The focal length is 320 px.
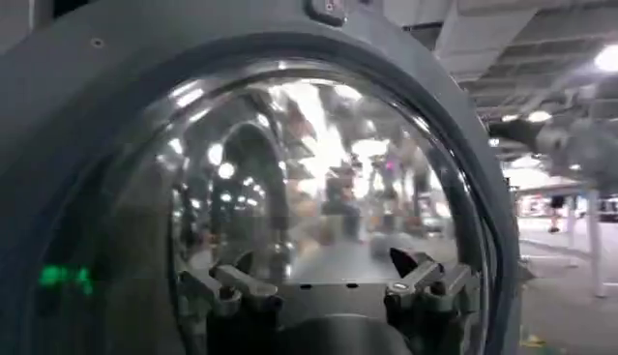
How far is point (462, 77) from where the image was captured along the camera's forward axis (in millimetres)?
6386

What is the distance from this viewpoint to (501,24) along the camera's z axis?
4.756 meters

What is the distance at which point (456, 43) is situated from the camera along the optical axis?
17.119ft

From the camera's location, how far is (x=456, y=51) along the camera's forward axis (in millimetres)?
5476

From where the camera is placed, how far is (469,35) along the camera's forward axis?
5.018 m

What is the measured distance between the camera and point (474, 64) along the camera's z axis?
5.885 meters
